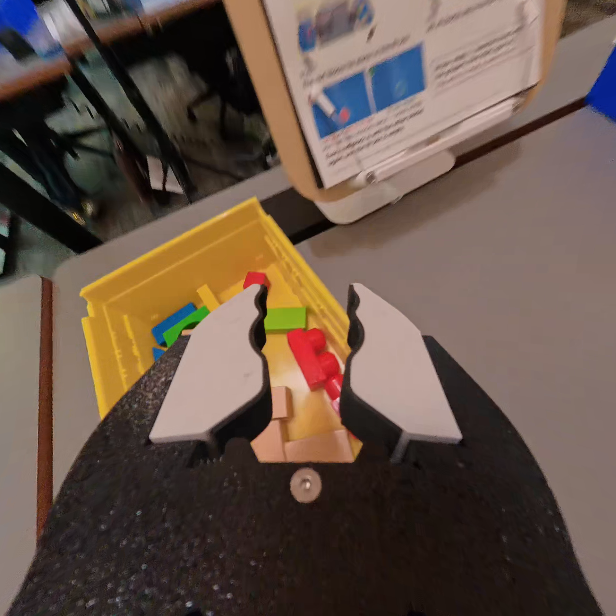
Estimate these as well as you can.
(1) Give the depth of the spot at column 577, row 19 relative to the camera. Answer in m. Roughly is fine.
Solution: About 1.83 m
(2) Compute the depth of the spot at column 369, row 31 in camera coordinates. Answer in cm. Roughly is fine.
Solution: About 22 cm
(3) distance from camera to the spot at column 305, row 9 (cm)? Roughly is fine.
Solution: About 20 cm
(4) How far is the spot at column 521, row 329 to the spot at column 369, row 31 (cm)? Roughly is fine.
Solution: About 33 cm
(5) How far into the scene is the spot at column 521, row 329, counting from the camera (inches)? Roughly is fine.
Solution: About 11 in
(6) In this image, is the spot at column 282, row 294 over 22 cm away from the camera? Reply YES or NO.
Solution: YES
